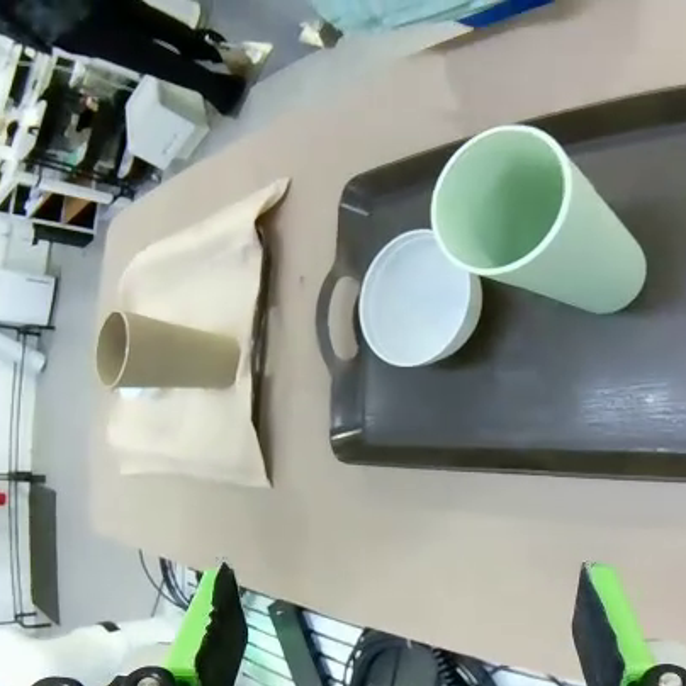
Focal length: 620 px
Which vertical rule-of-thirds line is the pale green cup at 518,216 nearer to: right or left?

right

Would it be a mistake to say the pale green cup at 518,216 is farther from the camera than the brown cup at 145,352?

yes

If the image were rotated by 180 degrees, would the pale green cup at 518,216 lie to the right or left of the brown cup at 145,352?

left

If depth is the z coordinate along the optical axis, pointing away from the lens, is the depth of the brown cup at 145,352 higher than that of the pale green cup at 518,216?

yes

